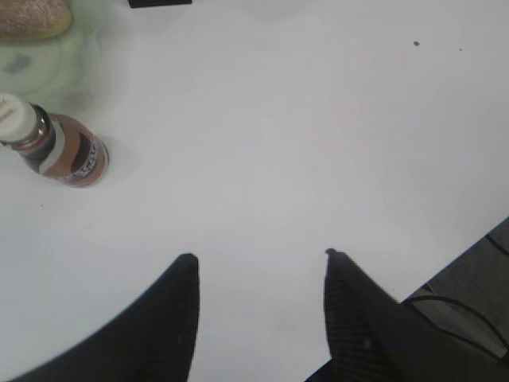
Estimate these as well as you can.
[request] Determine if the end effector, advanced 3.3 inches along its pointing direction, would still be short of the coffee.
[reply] Yes
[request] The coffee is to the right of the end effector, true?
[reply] No
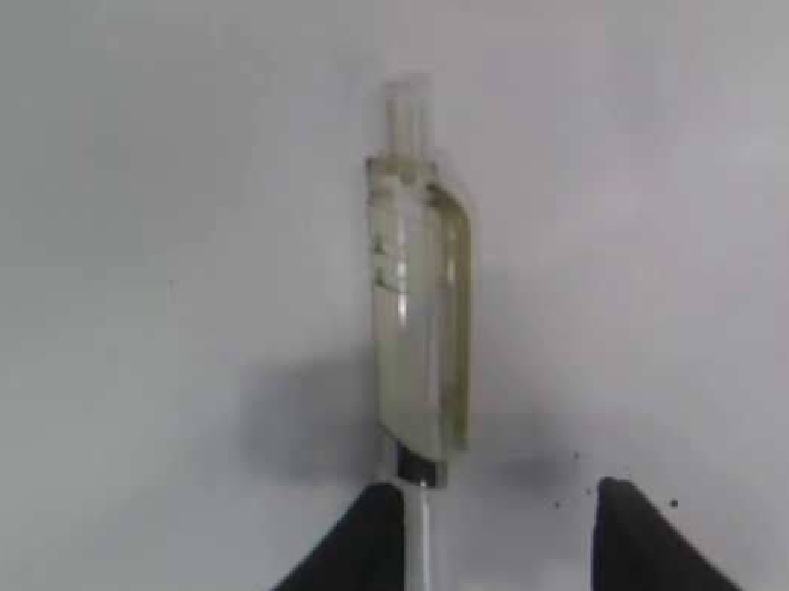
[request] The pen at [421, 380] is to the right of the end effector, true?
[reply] No
